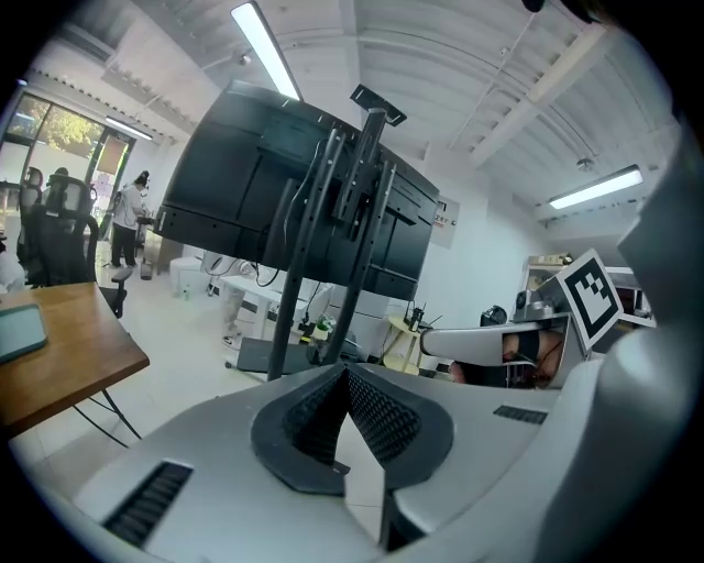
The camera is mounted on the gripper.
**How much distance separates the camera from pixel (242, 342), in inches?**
25.2 in.

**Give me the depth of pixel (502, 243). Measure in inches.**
71.2 in.

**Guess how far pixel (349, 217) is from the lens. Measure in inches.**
21.4 in.

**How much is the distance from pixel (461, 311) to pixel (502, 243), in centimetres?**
116.1 cm.

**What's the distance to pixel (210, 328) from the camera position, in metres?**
1.462 m.

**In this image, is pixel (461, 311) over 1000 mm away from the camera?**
Yes.

